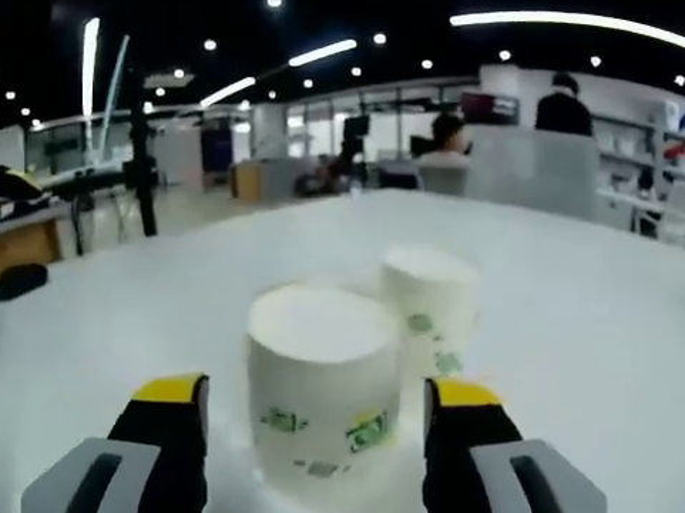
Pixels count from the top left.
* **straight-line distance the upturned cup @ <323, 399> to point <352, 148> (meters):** 5.26
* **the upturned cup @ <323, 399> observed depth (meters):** 0.08
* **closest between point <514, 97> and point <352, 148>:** point <514, 97>
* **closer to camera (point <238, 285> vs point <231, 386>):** point <231, 386>
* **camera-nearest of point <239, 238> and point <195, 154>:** point <239, 238>
